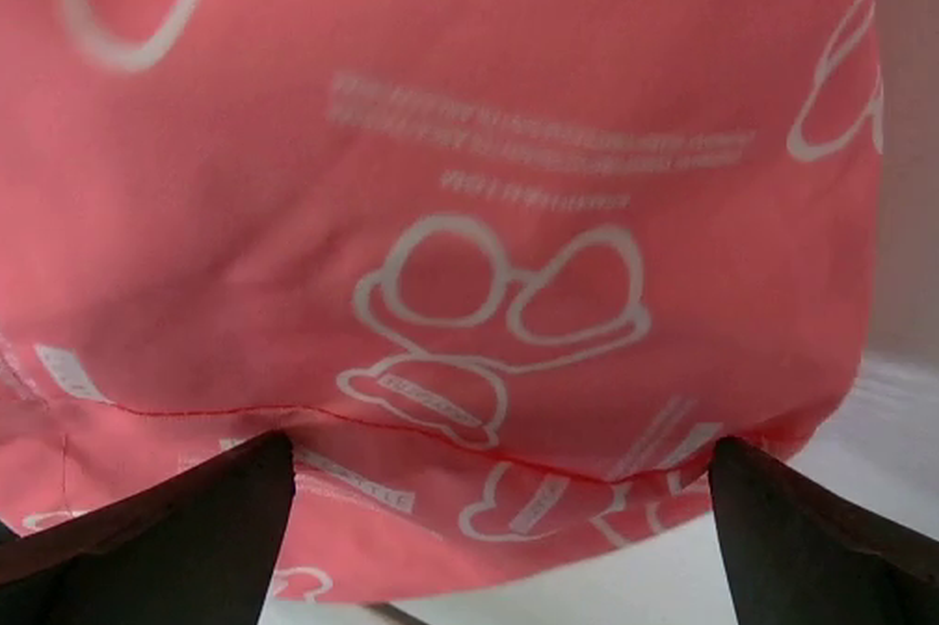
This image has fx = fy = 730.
Is there more horizontal room between the small white label at (x=62, y=363) and the left edge of the photo than between it and the right edge?
No.
If an object at the centre and the small white label at (x=62, y=363) were listed from right to left, would the small white label at (x=62, y=363) be listed after or before the centre object?
After.
